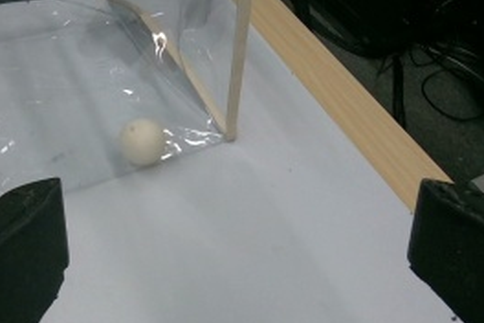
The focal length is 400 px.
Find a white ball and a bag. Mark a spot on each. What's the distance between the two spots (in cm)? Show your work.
White ball: at (143, 142), depth ~ 33.3 cm
Bag: at (65, 70), depth ~ 40.5 cm
Gap in the image plane ~ 12.0 cm
Depth gap = 40.5 - 33.3 = 7.2 cm
Distance = sqrt(gap in the image plane**2 + depth gap**2) = sqrt(12.0**2 + 7.2**2) = 14.0 cm
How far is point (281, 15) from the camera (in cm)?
55.7
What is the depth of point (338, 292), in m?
0.31
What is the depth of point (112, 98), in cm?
39.4
